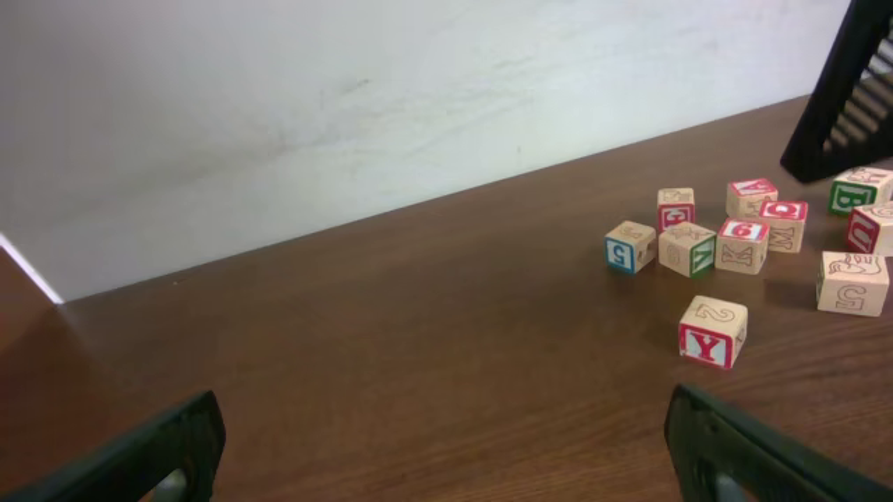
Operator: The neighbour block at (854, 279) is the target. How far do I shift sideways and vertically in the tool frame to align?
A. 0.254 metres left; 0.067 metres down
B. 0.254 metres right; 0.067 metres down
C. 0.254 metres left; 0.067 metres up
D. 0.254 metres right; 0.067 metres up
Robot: B.
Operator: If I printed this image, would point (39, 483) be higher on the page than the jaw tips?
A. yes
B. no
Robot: B.
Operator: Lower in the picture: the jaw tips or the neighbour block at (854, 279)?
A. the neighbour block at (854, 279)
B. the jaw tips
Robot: B.
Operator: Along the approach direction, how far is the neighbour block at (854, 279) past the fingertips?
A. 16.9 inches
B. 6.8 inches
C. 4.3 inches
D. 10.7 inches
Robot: B.
